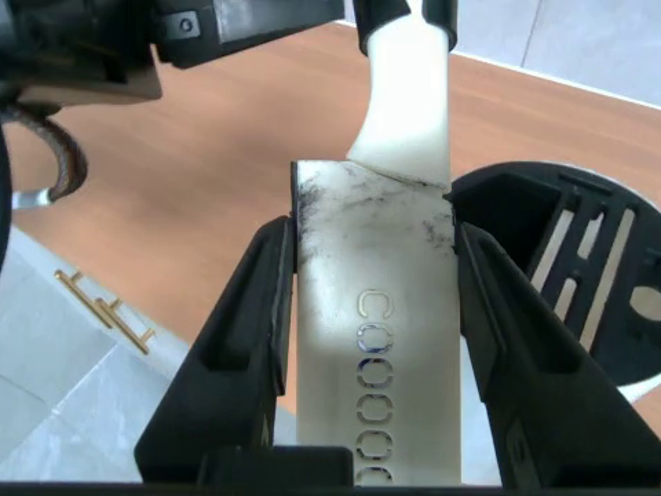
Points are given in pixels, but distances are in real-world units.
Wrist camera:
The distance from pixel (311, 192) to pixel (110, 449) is 1362 millimetres.
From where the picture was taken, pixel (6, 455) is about 1158 millimetres away.
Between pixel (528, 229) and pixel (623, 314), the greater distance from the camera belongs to pixel (528, 229).
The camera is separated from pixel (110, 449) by 1221 millimetres.
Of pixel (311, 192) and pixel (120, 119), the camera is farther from pixel (120, 119).
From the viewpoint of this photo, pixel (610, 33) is 575 millimetres away.
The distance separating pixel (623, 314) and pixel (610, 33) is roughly 524 millimetres.
